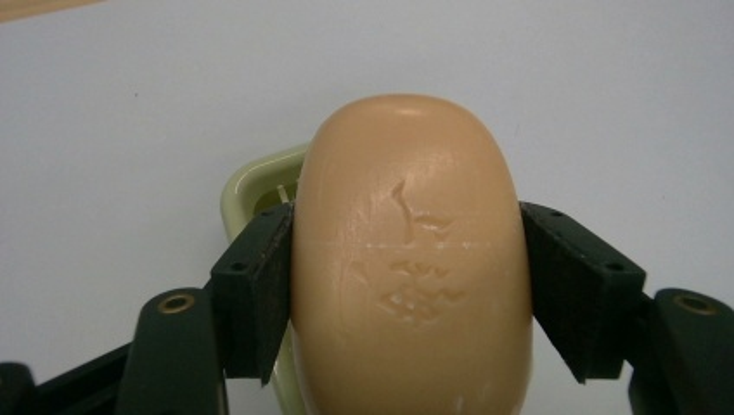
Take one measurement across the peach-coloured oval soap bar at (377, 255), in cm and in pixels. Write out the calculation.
True size ≈ 5.2 cm
Opposite edges: (293, 255), (525, 255)
Size in pixels = 525 - 293 = 232 px
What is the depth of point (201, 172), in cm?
19.0
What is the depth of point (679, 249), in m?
0.180
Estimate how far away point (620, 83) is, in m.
0.226
